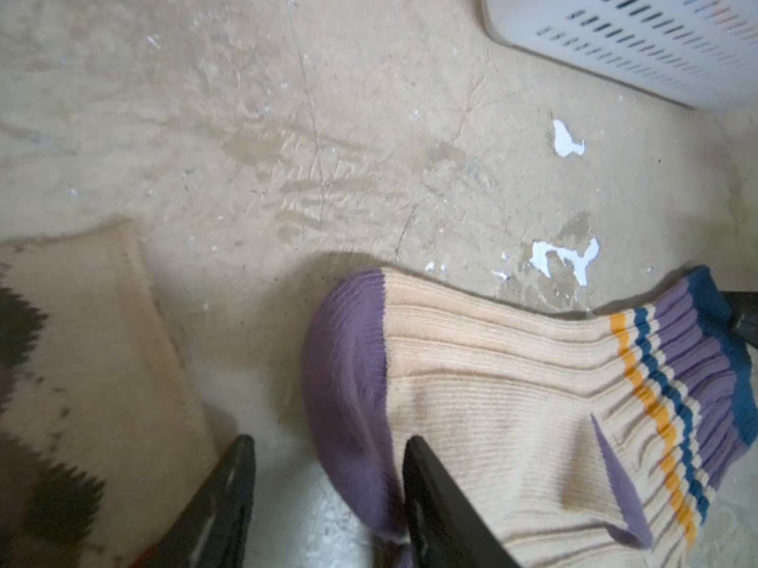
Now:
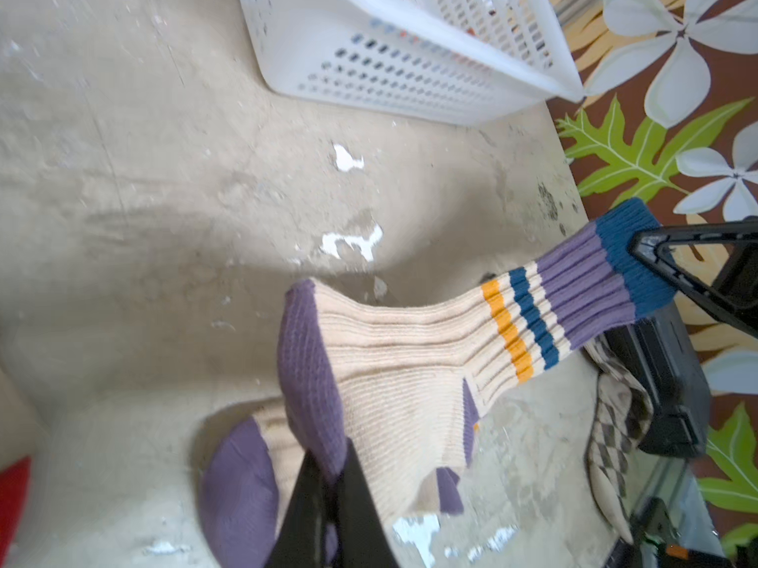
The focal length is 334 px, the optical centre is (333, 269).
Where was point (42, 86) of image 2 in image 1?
[248, 3]
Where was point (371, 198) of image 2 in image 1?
[589, 199]
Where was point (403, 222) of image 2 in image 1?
[622, 236]
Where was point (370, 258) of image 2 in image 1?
[583, 282]
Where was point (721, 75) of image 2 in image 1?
out of view
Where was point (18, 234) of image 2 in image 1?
[211, 198]
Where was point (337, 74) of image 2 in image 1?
[616, 11]
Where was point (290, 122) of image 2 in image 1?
[507, 82]
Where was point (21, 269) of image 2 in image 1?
[211, 246]
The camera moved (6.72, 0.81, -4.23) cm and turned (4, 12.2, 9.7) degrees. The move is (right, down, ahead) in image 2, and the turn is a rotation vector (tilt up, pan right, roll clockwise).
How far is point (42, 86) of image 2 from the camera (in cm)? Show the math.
Same point in image 1: (248, 3)
Lens distortion: small, but non-square pixels can throw off triangulation
Estimated depth ≈ 15.5 cm
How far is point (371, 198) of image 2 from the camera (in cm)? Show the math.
Same point in image 1: (589, 199)
Lens distortion: small
Without the rotation = (589, 199) rotated by (-4, -12.2, -9.7) degrees = (477, 199)
Disparity in x = 477 - 371 = 106 px
Pixels from centre = 477 - 333 = 144 px
Depth = (focal length × move right - pixels from centre × move ahead) / disparity = (334 × 6.72 - 144 × (-4.23)) / 106 = (2244.48 - (-609.12)) / 106 = 2853.6 / 106 = 26.9 cm
